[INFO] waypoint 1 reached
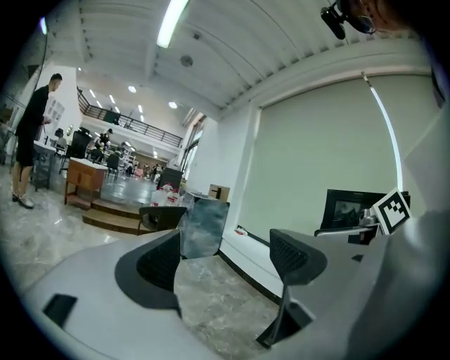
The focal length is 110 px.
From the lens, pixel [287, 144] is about 1.20 m away.
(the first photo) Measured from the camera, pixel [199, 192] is 2.34 m away.
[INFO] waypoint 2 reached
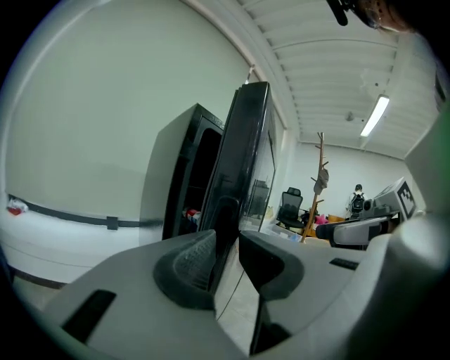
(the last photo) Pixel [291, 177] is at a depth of 2.94 m.
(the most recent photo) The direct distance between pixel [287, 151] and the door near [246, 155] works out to 2.72 m.
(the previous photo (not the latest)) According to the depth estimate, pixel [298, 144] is 1.08 m from the camera.
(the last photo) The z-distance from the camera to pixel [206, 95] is 0.79 m.
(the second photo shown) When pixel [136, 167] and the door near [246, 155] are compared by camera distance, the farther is pixel [136, 167].
